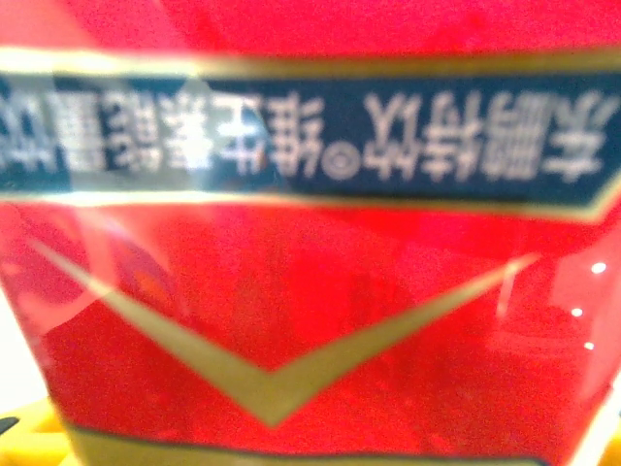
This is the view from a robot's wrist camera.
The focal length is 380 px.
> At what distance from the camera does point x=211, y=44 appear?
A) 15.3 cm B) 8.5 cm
B
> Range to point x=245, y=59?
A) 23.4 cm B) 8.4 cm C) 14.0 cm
B
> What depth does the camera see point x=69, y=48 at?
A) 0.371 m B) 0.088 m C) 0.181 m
B
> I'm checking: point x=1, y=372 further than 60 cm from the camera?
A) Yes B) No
B
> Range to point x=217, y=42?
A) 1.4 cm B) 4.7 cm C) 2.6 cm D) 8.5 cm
D
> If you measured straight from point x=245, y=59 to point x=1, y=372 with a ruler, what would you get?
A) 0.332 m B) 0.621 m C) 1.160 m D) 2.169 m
A
